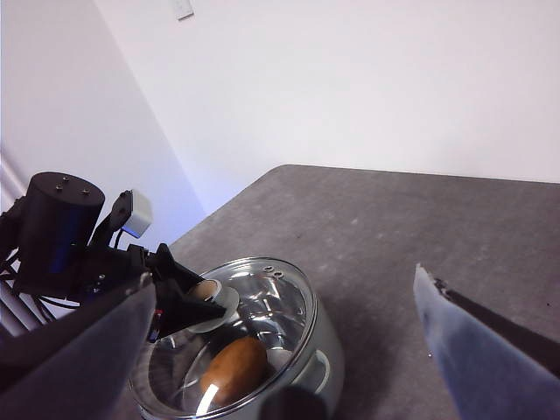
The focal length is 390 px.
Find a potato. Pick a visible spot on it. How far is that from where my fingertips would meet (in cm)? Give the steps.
Where the fingertips would meet: pixel (286, 284), depth ≈ 13.4 cm
Potato: pixel (232, 368), depth ≈ 46.4 cm
Forward = object depth - fingertip depth = 46.4 - 13.4 = 33.0 cm
Right of the fingertips ≈ -6.4 cm
Down from the fingertips ≈ 16.2 cm
Total distance = √(forward² + right² + down²) = √(33.0² + (-6.4)² + 16.2²) = 37.3 cm
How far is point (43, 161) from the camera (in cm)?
136.4
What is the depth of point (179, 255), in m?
0.932
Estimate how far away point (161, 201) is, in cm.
167.3
